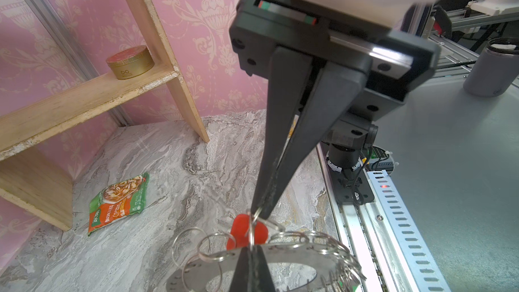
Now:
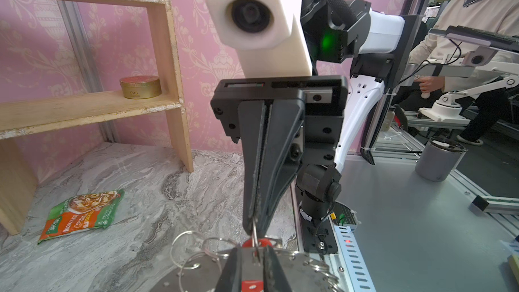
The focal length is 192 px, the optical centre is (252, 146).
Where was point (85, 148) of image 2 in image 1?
[103, 138]
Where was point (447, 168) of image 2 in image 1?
[509, 77]
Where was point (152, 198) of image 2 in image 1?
[176, 175]
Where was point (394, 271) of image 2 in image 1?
[440, 211]
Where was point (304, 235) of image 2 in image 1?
[336, 188]
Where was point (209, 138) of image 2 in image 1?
[219, 101]
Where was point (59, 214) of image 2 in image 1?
[97, 207]
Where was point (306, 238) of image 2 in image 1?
[338, 191]
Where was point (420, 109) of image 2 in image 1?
[469, 4]
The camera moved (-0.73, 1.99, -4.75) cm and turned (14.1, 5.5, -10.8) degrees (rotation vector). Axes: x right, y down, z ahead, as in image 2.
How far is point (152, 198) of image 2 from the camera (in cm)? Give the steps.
Same point in image 1: (176, 175)
Lens distortion: small
Without the rotation = (176, 175) rotated by (-14.1, -5.5, 10.8) degrees = (139, 210)
Parallax in x = 139 - 152 = -13 px
Pixels from centre = 139 - 252 = -113 px
Depth = (focal length * move right - pixels from centre * move ahead) / parallax = (192 * (-0.73) - (-113) * (-4.75)) / (-13) = (-140.16 - 536.75) / (-13) = -676.91 / (-13) = 52.1 cm
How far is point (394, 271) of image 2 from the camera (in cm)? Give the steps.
Same point in image 1: (440, 211)
Lens distortion: small, but non-square pixels can throw off triangulation
Estimated depth ≈ 37.4 cm
